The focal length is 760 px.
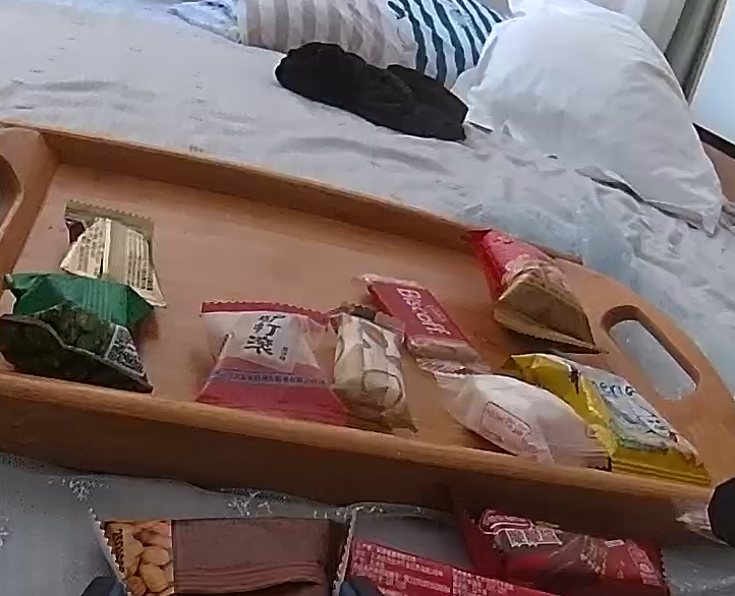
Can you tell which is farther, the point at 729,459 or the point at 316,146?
the point at 316,146

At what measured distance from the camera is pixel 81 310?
205 mm

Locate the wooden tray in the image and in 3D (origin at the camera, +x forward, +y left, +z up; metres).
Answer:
[140, 421], at (0.190, 0.059, -0.032)

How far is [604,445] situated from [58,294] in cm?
19.4

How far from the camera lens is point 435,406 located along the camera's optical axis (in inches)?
11.08

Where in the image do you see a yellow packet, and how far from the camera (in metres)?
[614,411], 0.293 metres

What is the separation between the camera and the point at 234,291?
1.033 feet

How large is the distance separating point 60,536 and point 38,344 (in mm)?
58

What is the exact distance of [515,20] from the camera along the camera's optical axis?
1275mm

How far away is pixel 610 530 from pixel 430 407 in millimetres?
81

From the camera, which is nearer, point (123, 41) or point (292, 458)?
point (292, 458)

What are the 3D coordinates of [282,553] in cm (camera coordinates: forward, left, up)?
(15.3, 1.7, -5.3)

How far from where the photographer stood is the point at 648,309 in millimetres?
411

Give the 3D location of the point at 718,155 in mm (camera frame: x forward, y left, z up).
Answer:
(1636, -829, 354)

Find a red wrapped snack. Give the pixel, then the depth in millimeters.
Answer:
(568,559), 213 millimeters

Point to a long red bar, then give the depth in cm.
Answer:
[466,590], 18.2 cm

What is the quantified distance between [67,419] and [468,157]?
718 mm

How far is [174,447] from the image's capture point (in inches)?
7.66

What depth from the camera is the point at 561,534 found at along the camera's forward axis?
224mm

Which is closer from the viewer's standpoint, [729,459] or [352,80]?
[729,459]

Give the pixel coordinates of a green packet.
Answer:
(74, 330)

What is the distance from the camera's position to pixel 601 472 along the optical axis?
0.24m
